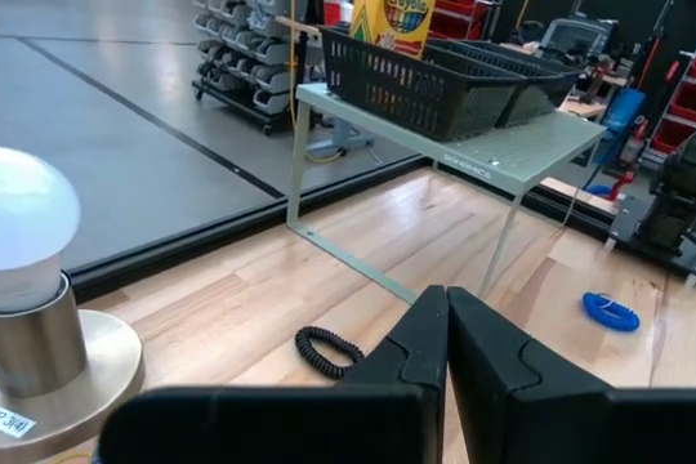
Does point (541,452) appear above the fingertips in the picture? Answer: No.
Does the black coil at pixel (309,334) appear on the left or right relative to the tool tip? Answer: Left.
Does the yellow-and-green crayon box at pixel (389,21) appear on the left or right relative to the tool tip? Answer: Left.
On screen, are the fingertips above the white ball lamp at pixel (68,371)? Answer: Yes.
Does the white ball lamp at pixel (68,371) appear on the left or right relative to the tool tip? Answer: Left.
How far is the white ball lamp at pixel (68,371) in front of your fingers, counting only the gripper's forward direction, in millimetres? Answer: 98 millimetres.
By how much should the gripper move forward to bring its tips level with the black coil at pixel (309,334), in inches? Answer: 7.2 inches.
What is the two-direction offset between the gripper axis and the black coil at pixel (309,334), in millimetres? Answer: 88 millimetres to the left / 127 millimetres down.
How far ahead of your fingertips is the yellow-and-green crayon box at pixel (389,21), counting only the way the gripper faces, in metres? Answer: 0.283 metres.
